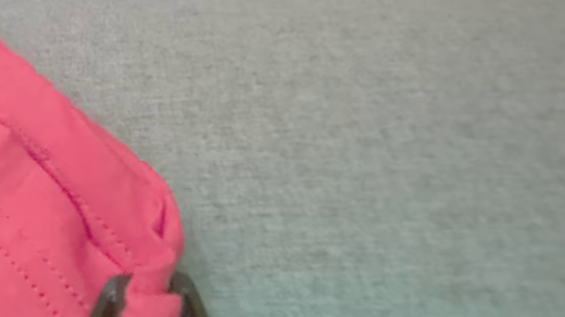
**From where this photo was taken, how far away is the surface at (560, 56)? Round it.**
17cm or so.

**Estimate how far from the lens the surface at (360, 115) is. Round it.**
Roughly 14cm.

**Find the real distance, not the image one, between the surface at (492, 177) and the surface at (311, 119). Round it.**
They're about 4cm apart.

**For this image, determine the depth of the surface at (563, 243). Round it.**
Close to 12cm.

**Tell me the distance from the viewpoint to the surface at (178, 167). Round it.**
Maybe 12cm.

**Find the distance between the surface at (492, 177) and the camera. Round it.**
Roughly 13cm from the viewpoint.

